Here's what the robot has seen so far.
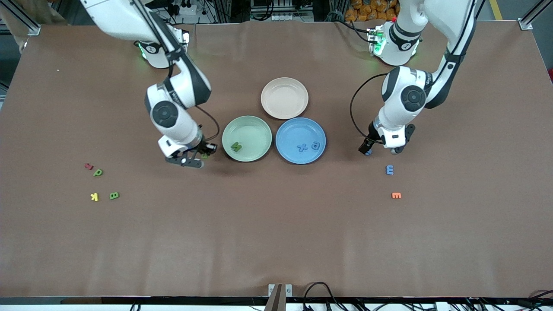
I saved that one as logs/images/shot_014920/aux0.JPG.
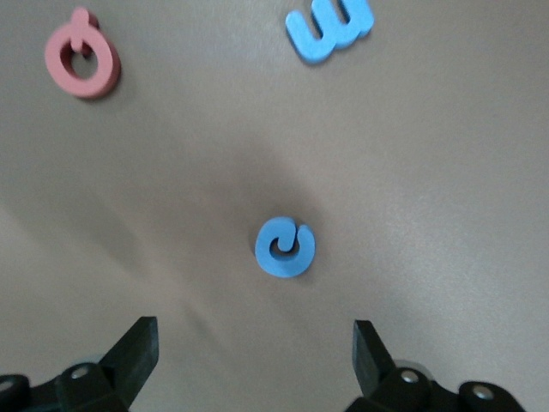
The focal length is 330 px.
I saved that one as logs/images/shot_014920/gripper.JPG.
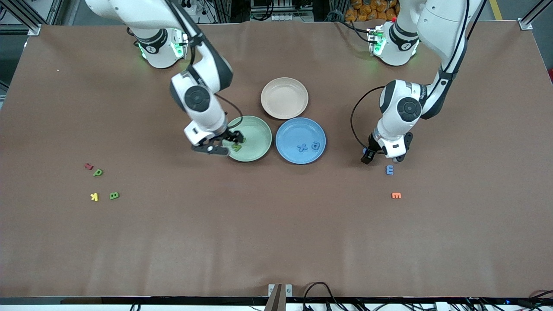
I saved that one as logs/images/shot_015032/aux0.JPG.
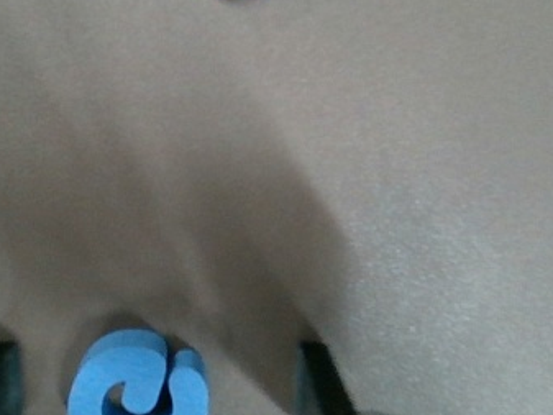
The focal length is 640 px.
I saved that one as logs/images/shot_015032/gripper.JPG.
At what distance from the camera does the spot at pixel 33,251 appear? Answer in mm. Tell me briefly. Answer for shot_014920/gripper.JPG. Maybe 189 mm.
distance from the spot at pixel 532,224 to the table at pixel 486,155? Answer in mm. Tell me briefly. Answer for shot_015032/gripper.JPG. Around 20 mm.
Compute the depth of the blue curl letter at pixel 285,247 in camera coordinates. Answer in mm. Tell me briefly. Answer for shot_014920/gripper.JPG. Approximately 177 mm.
